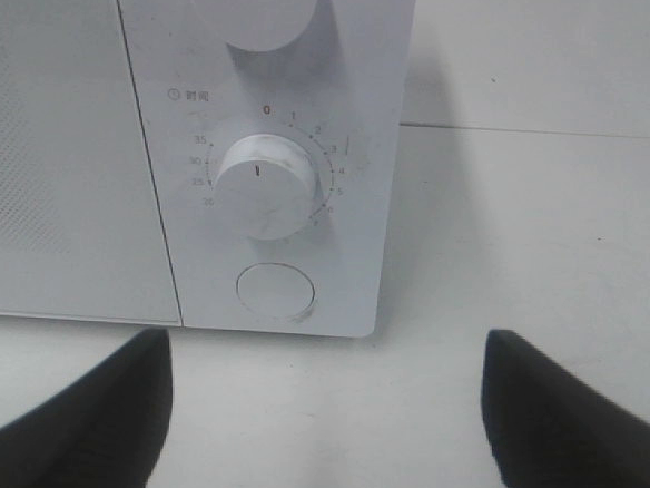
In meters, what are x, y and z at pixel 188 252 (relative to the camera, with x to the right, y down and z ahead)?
(-0.059, 0.004, 0.243)

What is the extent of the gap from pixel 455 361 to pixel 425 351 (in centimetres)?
1.6

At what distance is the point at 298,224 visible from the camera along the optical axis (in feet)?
0.68

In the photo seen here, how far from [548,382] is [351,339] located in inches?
7.94

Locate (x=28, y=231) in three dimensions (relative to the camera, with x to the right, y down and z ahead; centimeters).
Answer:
(-12.7, -0.6, 24.2)

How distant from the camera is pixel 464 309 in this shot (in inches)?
12.31

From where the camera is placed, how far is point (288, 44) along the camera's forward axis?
0.18m

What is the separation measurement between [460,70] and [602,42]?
20.5 cm

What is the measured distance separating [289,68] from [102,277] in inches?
5.41

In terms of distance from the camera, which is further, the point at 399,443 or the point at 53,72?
the point at 399,443

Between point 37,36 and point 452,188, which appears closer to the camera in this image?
point 37,36

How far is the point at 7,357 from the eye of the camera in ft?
0.91

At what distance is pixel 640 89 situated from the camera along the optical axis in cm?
54.3

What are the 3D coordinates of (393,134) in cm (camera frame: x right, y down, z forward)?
(2.5, -4.0, 19.8)

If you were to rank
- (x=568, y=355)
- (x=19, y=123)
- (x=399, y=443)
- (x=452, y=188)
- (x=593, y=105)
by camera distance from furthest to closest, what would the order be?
(x=593, y=105) → (x=452, y=188) → (x=568, y=355) → (x=399, y=443) → (x=19, y=123)

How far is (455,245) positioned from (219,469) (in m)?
0.20

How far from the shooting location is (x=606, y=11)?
73.3 centimetres

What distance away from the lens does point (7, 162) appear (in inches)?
8.66

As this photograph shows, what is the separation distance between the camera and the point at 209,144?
20.6 cm

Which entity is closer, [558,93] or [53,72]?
[53,72]

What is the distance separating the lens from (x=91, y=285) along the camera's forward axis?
0.859 feet

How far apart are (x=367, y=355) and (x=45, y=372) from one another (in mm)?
156

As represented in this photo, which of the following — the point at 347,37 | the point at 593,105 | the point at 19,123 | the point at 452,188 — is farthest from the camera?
the point at 593,105
